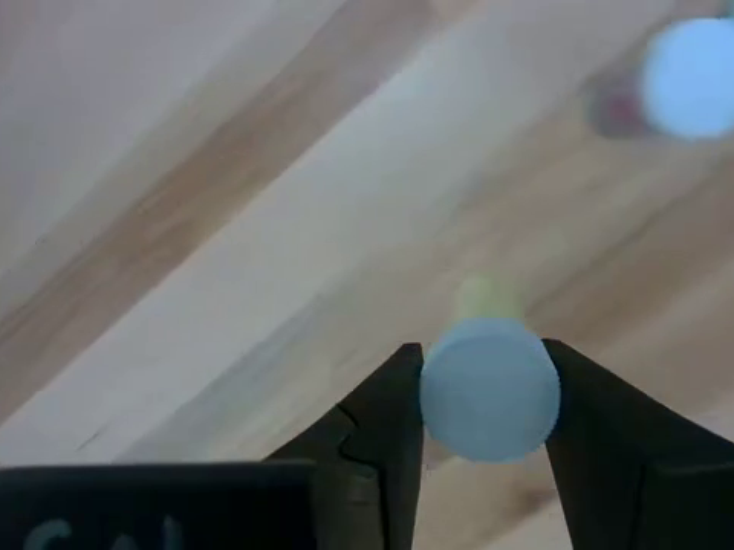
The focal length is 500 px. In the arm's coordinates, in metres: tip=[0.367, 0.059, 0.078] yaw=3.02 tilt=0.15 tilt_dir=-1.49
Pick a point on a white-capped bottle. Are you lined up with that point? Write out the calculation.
White-capped bottle: at (490, 387)
Spot straight below the gripper: (477, 366)
Gap right in the image ≈ 0.001 m
Gap up in the image ≈ 0.004 m
Image right, in the arm's axes = (cos(yaw), sin(yaw)) = (cos(3.02), sin(3.02)) = (-0.993, 0.121)
Image up, in the arm's axes = (-sin(yaw), cos(yaw)) = (-0.121, -0.993)
Move = gap right · image right + gap up · image up = 0.001 · (-0.993, 0.121) + 0.004 · (-0.121, -0.993) = (-0.001, -0.004) m
New position = tip + move = (0.367, 0.059) + (-0.001, -0.004) = (0.366, 0.055) m
Distance to move = √((-0.001)² + (-0.004)²) = 0.004 m
Lined up (within 0.02 m)? 0.004 < 0.02, so yes
